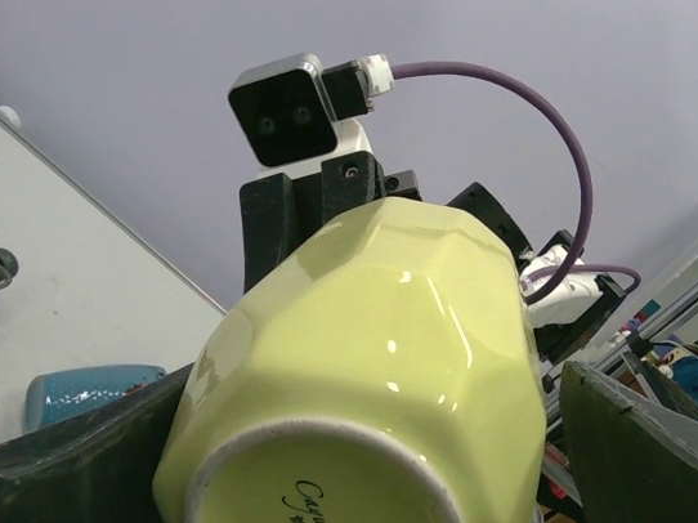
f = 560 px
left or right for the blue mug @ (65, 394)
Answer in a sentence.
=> For alignment with the blue mug @ (65, 394), the direction of travel is left.
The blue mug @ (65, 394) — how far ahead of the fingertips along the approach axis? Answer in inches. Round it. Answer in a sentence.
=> The forward distance from the fingertips along the gripper's pointing direction to the blue mug @ (65, 394) is 6 inches.
